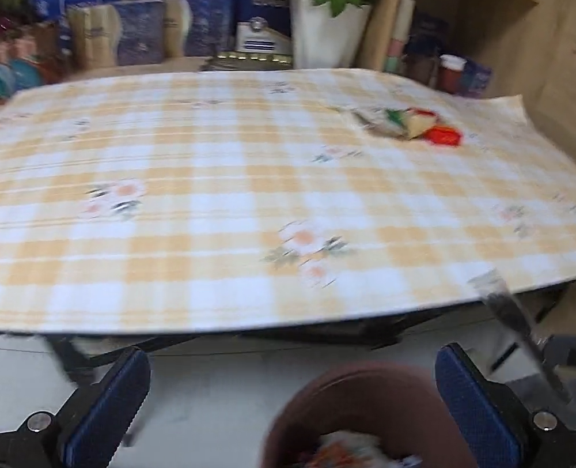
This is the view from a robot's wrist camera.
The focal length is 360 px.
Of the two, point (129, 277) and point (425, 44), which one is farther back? point (425, 44)
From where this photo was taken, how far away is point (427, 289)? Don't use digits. twenty-seven centimetres
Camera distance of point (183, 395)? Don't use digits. sixty-five centimetres
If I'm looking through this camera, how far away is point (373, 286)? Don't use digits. twenty-six centimetres
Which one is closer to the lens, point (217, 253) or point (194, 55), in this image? point (217, 253)
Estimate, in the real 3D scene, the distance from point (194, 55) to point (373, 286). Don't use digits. eighty-one centimetres
